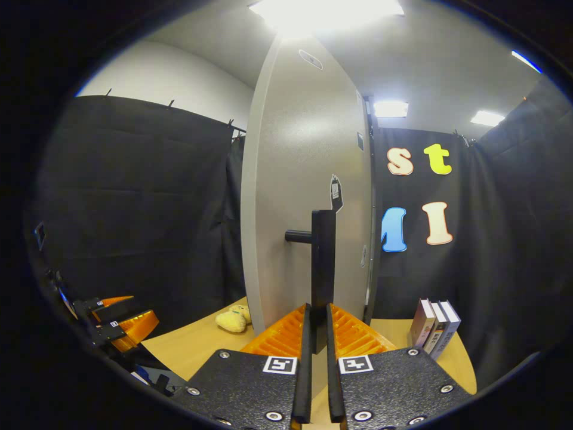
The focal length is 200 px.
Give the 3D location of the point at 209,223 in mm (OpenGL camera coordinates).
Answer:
(-545, -60, -1256)

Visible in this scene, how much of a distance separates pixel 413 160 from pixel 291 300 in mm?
1191

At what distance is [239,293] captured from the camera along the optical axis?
118.8 cm

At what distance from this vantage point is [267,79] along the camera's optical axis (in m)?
0.137

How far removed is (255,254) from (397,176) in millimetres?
1107

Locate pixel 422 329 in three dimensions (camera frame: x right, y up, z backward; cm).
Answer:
(38.8, -39.3, -35.6)

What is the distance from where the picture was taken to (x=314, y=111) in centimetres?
20.2

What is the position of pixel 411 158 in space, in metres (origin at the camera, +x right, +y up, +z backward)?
(0.757, 0.410, -0.944)

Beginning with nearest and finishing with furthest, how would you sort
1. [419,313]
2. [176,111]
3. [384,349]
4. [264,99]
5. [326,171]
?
[384,349] < [264,99] < [326,171] < [419,313] < [176,111]

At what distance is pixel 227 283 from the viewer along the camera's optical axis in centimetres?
123.0

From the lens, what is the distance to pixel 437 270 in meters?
0.737

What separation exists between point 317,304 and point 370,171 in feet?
1.308

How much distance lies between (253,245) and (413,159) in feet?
3.966

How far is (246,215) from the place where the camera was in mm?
135

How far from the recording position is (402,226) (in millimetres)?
896

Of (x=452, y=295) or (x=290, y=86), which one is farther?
(x=452, y=295)

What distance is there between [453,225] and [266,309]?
1114 mm

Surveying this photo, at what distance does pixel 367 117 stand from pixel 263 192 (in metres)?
0.455

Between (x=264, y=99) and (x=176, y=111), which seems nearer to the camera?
(x=264, y=99)

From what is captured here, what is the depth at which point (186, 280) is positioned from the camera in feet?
3.525

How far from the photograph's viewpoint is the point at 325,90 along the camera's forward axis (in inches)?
9.03

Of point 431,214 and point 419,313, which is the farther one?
point 431,214

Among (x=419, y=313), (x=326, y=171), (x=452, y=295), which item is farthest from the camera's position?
(x=452, y=295)
